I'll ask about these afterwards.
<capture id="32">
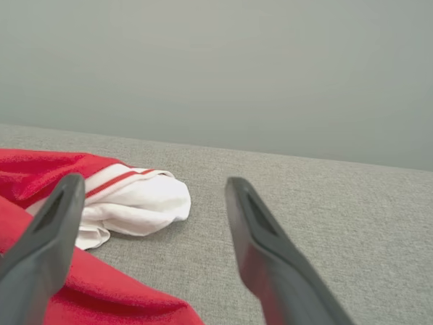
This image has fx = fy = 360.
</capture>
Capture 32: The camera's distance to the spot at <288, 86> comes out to 54.5 cm.
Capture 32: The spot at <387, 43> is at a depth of 50.2 cm.
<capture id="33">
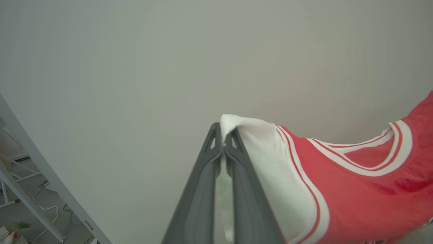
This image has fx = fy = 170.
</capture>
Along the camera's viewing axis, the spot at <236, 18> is 30.2 cm out.
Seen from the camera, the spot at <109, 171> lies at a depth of 36.7 cm.
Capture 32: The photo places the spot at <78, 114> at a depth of 60.4 cm.
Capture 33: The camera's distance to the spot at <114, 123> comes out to 33.7 cm.
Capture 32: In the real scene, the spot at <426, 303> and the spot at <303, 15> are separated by 37.0 cm, point to point.
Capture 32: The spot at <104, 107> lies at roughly 59.3 cm from the camera.
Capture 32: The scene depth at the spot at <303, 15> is 49.0 cm.
